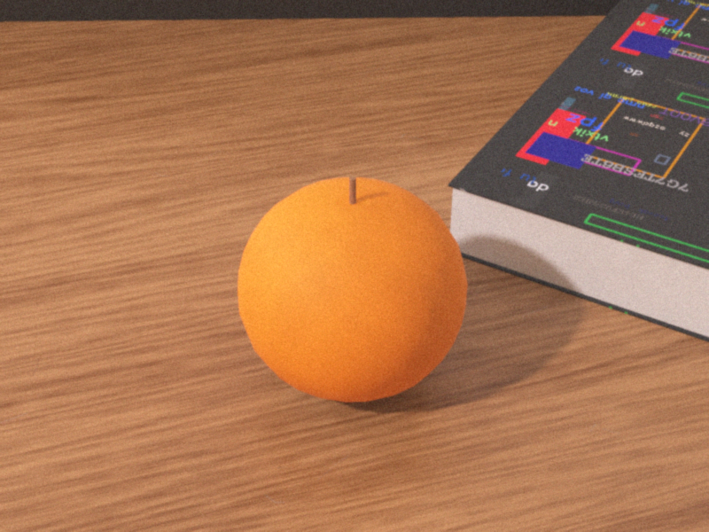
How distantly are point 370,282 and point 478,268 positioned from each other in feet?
0.402

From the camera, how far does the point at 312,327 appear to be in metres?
0.417

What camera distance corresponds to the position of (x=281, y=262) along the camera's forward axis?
42.2cm

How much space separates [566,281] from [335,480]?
141 mm

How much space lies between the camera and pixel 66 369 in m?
0.476

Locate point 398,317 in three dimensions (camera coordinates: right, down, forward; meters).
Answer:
(0.015, 0.017, 0.417)

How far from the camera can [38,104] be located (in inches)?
24.92

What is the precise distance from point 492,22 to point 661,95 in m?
0.159

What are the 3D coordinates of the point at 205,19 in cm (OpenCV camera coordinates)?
(-8.5, -14.0, 70.8)

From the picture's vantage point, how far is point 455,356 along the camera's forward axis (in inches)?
19.01

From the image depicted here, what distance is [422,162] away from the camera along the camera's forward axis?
0.591m

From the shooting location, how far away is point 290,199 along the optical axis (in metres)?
0.443

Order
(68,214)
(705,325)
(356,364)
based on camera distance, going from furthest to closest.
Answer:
(68,214) > (705,325) > (356,364)

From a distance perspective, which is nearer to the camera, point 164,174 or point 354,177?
point 354,177

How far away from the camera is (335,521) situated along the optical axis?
41.7 centimetres

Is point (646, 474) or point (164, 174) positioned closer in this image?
point (646, 474)

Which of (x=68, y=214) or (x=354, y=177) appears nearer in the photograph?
(x=354, y=177)

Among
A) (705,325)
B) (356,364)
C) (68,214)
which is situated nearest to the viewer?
(356,364)

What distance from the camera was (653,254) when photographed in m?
0.484

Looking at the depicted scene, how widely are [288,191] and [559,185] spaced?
0.128 meters

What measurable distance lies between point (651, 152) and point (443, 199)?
0.095m

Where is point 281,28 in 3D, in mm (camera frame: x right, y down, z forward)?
(-41, -133, 699)

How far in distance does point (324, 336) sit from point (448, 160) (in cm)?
19.9
